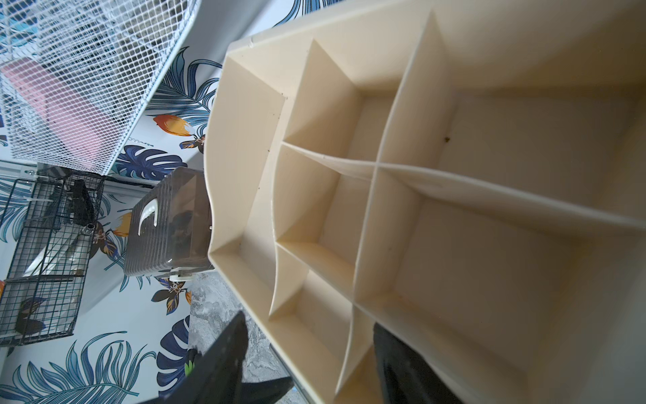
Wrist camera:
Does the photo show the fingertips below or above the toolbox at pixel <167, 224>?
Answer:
below
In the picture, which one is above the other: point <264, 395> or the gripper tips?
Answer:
the gripper tips
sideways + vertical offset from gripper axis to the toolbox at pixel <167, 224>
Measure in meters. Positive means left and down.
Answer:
[+0.267, +0.135]
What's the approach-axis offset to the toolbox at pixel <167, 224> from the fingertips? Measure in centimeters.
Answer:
28.3
